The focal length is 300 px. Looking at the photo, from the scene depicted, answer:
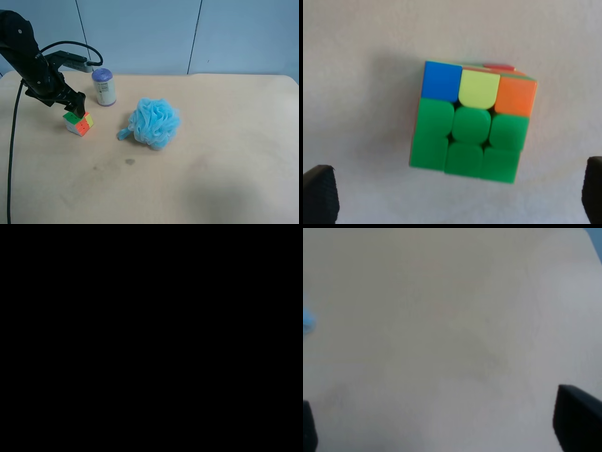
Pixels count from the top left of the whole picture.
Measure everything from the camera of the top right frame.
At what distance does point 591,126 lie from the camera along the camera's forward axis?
207 millimetres

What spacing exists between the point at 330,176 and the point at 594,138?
17.1 centimetres

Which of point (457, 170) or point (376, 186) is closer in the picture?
point (457, 170)

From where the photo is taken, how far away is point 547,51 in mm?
197

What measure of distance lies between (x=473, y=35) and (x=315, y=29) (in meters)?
0.10

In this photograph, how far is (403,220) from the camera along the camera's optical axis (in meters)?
0.22

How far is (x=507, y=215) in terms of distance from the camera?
0.722ft

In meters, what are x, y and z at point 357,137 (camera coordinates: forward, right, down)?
(0.207, -0.064, 0.017)

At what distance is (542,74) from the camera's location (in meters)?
0.20

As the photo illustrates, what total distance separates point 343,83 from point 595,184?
0.516ft

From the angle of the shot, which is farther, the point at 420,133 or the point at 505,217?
the point at 505,217

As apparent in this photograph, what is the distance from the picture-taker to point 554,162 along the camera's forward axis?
8.36 inches

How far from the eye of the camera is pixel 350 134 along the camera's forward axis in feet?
0.68

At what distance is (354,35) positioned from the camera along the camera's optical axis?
19.3cm

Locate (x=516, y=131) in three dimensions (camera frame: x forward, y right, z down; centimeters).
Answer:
(13.8, 2.9, 0.9)

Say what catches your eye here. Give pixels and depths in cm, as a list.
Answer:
- cube [471, 124]: 13.8 cm

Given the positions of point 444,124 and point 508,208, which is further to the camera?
point 508,208

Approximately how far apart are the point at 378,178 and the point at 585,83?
0.15 m
